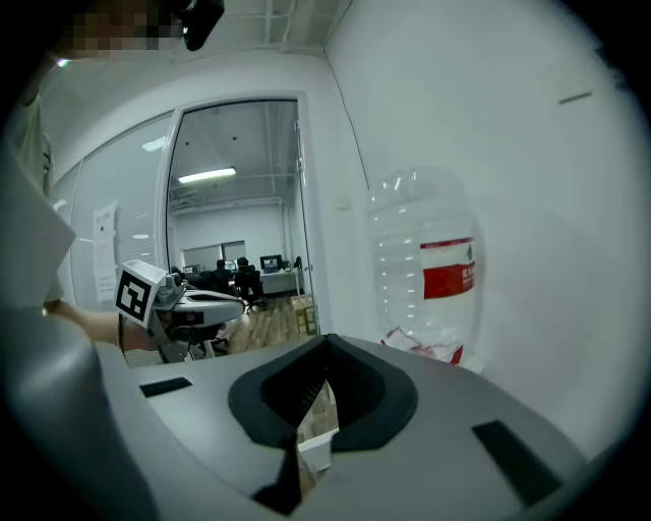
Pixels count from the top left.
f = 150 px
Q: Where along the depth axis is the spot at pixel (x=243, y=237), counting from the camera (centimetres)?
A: Approximately 417.3 centimetres.
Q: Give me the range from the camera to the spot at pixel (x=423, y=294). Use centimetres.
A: 24.9 centimetres.
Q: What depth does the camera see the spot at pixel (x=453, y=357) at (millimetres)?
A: Roughly 269 millimetres.
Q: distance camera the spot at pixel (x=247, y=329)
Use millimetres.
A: It's roughly 2364 millimetres from the lens.
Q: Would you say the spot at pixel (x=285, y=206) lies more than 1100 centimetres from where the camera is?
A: no
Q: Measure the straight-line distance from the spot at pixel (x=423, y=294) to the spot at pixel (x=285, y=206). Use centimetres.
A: ~463.9 centimetres
